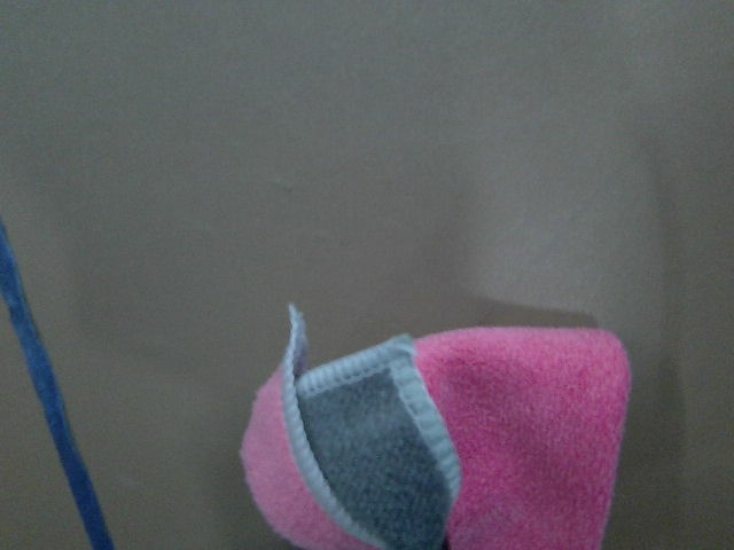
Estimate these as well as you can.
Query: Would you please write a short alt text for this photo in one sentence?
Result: A folded pink and gray fabric item with pale stitched edging, seen against a plain dull surface with a blue line at the left.
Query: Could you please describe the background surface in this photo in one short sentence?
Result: The background is a plain, dimly lit grayish-brown surface.
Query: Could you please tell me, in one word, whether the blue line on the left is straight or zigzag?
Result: Straight
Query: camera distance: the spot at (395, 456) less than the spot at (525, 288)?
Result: Yep
